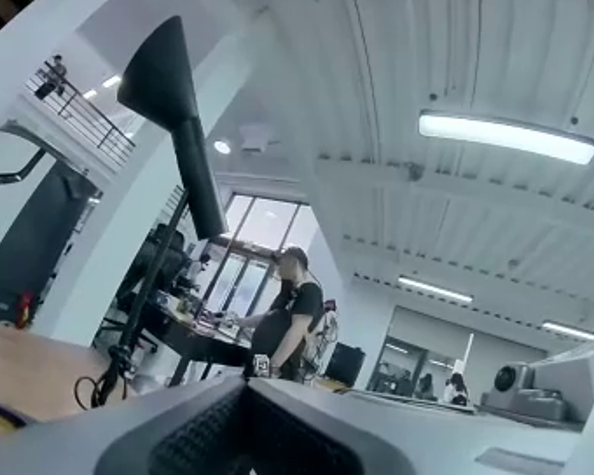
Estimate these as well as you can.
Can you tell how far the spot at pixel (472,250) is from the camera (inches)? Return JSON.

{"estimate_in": 131.4}

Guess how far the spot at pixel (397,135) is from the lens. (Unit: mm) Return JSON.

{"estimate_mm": 2281}

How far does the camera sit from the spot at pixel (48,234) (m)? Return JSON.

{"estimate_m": 1.000}

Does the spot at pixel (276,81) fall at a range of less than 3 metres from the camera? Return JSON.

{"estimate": true}

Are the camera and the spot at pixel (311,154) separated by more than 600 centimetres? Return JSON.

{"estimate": false}

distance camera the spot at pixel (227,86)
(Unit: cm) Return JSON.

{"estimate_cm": 142.5}

